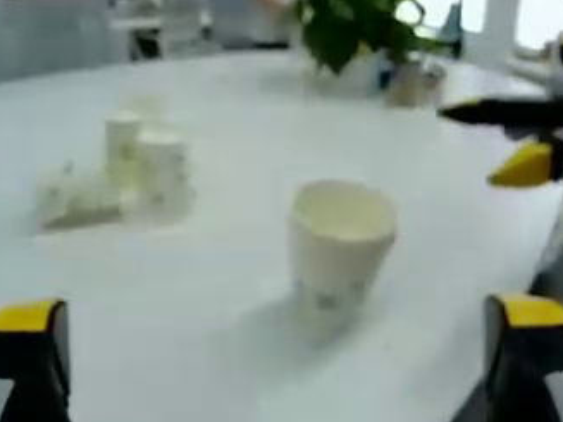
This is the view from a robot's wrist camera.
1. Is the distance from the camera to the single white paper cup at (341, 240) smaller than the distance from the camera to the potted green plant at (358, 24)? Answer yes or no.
yes
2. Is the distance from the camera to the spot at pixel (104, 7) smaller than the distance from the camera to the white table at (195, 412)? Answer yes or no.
no
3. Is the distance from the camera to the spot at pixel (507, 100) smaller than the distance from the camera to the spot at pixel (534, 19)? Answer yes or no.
yes
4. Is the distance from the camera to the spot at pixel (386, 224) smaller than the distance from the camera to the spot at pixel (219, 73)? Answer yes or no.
yes
